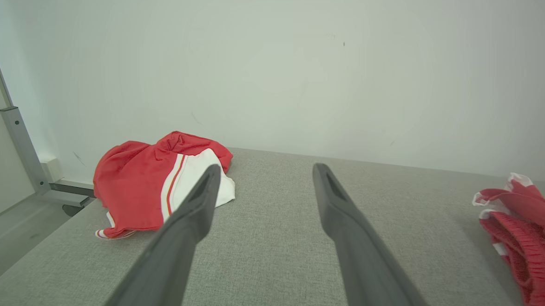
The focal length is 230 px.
What distance separates point (138,218) from the camera?
248 mm
Distance of point (357,89) relative to point (317,88)?
102 mm
Depth estimate for point (267,66), please.
607 mm
Which one's nearer, point (167,228) or point (117,194)?
Point (167,228)
Between point (167,228) and point (462,246), what's the distance?
349 mm
What's the distance from my viewpoint to point (462,246)?
272 mm
dist point (267,66) to point (117,194)?
473 mm
Say the depth of point (357,89).
607 mm
